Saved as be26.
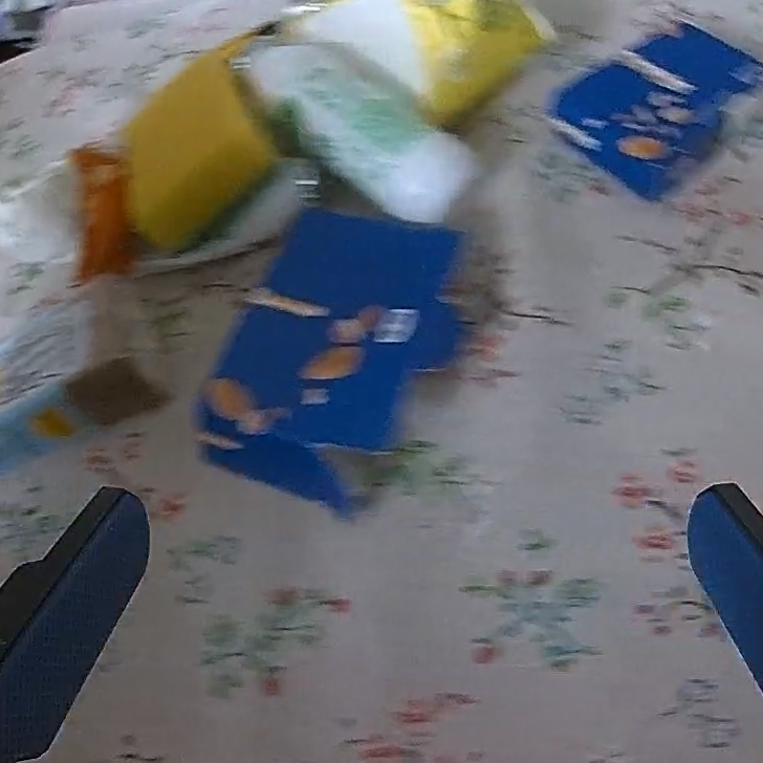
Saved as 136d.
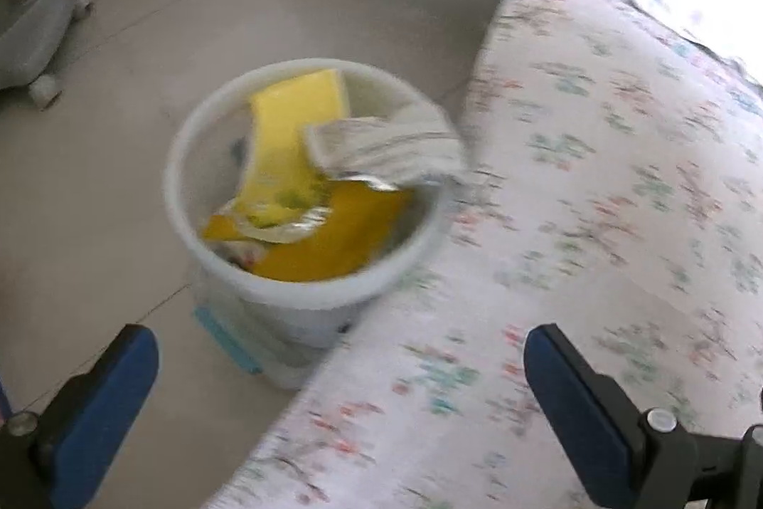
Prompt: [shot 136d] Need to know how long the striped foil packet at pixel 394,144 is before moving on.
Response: 9.4 cm

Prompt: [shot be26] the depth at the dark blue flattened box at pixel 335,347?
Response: 21.4 cm

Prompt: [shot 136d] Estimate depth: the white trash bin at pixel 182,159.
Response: 27.1 cm

